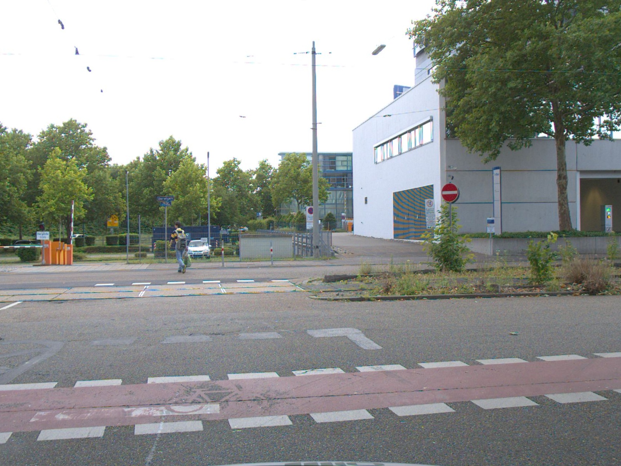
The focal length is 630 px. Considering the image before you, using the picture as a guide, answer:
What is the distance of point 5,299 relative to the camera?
14699 millimetres

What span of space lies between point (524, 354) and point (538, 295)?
6.63 meters

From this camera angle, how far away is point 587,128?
119 ft

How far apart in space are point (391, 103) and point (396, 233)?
941 centimetres

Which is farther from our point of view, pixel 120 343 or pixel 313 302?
pixel 313 302

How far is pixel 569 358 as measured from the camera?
713cm

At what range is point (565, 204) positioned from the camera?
3250 cm

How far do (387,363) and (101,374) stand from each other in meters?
3.09

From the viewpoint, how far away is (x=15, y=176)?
6900cm

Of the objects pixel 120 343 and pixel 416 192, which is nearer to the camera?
pixel 120 343

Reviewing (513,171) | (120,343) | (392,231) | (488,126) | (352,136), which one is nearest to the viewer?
(120,343)

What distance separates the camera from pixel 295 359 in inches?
286

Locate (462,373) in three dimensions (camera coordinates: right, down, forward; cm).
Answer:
(158, 140, 656)

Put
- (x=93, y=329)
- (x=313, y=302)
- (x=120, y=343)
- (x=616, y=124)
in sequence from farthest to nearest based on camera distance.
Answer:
1. (x=616, y=124)
2. (x=313, y=302)
3. (x=93, y=329)
4. (x=120, y=343)

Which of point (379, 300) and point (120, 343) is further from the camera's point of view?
point (379, 300)

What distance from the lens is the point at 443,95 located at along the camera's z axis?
3439 cm

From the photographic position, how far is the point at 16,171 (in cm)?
6871

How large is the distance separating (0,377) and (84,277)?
15.7 metres

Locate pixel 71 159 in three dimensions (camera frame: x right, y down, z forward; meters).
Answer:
(-29.91, -8.77, 78.01)

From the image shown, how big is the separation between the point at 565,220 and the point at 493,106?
8.14m

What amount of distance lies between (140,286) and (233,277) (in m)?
3.64

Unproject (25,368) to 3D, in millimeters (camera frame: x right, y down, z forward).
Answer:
(-3161, 1432, 6905)

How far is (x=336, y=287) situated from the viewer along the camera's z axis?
1589cm
